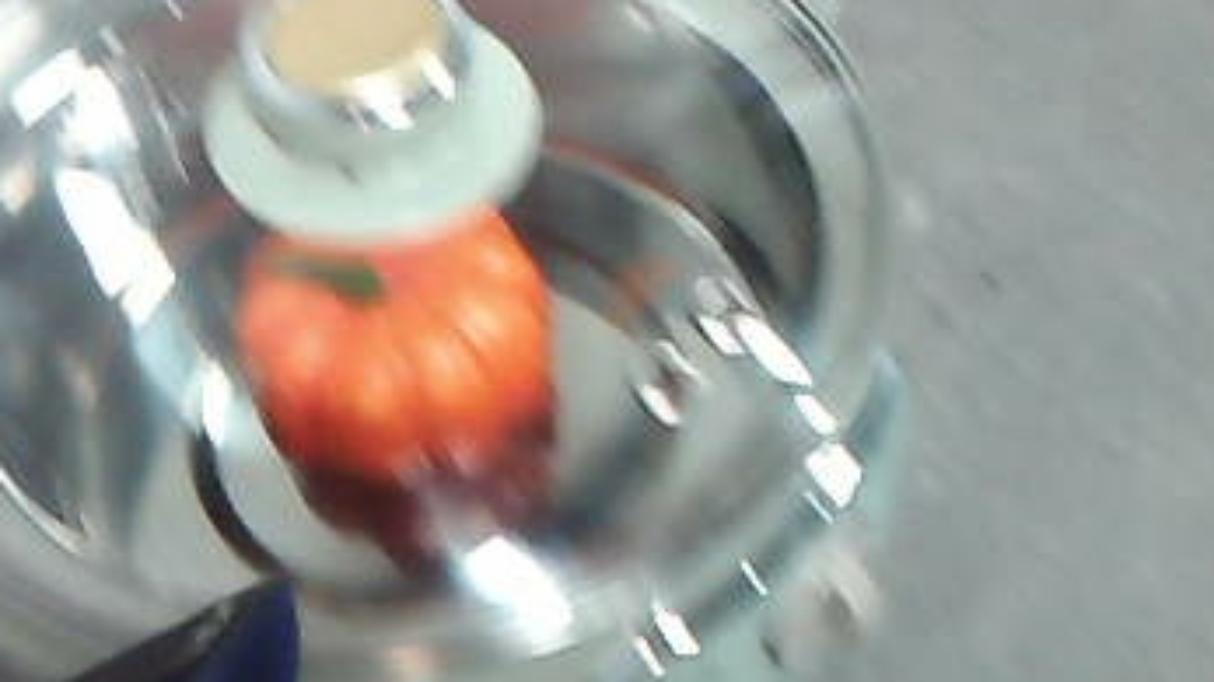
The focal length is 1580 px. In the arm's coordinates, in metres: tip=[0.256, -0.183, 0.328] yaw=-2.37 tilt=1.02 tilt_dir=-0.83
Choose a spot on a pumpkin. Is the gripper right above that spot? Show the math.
Pumpkin: pixel (397, 344)
Spot straight below the gripper: below the image
Error right in the image ≈ -0.099 m
Error up in the image ≈ 0.175 m
Image right, in the arm's axes = (cos(yaw), sin(yaw)) = (cos(-2.37), sin(-2.37)) = (-0.717, -0.697)
Image up, in the arm's axes = (-sin(yaw), cos(yaw)) = (0.697, -0.717)
Move = error right * image right + error up * image up = -0.099 * (-0.717, -0.697) + 0.175 * (0.697, -0.717) = (0.193, -0.056) m
New position = tip + move = (0.256, -0.183) + (0.193, -0.056) = (0.449, -0.239) m
Distance to move = sqrt(0.193^2 + (-0.056)^2) = 0.201 m
Lined up (within 0.02 m)? 0.201 >= 0.02, so no
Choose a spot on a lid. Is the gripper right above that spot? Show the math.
Lid: pixel (676, 166)
Spot straight below the gripper: below the image
Error right in the image ≈ -0.036 m
Error up in the image ≈ 0.261 m
Image right, in the arm's axes = (cos(yaw), sin(yaw)) = (cos(-2.37), sin(-2.37)) = (-0.717, -0.697)
Image up, in the arm's axes = (-sin(yaw), cos(yaw)) = (0.697, -0.717)
Move = error right * image right + error up * image up = -0.036 * (-0.717, -0.697) + 0.261 * (0.697, -0.717) = (0.208, -0.162) m
New position = tip + move = (0.256, -0.183) + (0.208, -0.162) = (0.464, -0.345) m
Distance to move = sqrt(0.208^2 + (-0.162)^2) = 0.264 m
Lined up (within 0.02 m)? 0.264 >= 0.02, so no
